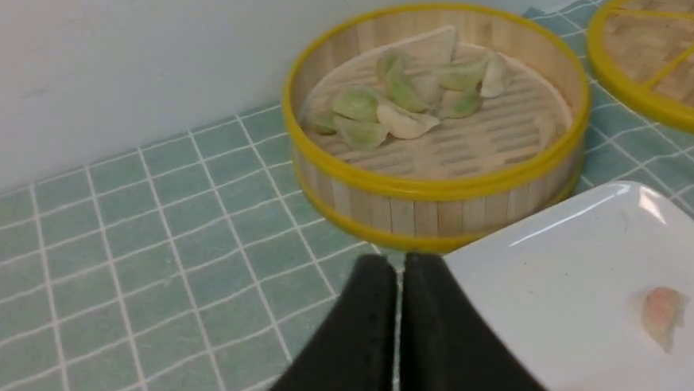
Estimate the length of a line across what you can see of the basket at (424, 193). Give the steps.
Real size: about 23.6 cm
Opposite edges: (286, 128), (585, 128)
Apparent size = 585 - 286 = 299 px
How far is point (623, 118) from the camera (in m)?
0.67
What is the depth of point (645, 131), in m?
0.65
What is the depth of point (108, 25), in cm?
58.9
